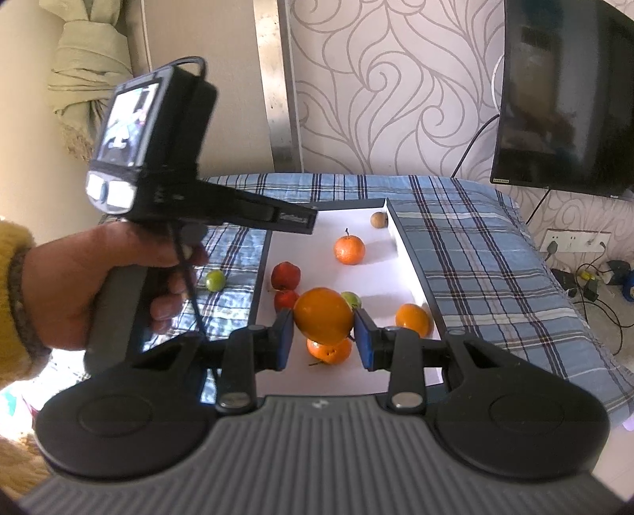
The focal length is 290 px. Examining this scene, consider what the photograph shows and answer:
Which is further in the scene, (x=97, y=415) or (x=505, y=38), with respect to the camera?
(x=505, y=38)

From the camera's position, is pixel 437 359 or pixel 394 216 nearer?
pixel 437 359

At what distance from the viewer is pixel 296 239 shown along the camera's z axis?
41.6cm

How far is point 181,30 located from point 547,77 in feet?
2.618

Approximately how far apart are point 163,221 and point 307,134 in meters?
0.576

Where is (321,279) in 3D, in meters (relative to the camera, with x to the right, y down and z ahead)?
(-0.001, 0.043, 0.350)

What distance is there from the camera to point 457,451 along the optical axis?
39mm

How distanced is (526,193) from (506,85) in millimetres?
331

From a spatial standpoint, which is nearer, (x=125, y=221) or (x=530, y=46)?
(x=125, y=221)

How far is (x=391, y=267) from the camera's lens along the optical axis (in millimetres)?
360

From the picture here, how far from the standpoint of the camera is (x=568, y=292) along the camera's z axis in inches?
27.63

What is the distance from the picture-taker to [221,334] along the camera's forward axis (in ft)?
0.970

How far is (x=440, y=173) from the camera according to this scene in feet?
2.196

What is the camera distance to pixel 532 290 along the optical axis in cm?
30.5

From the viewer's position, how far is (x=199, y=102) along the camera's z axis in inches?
4.96

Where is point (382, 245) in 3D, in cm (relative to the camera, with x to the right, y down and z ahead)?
(8.4, 0.2, 39.6)

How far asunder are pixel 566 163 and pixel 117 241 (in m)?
0.815

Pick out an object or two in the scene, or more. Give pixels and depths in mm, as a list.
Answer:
- white tray (411,277): 323 mm
- large orange (323,316): 131 mm
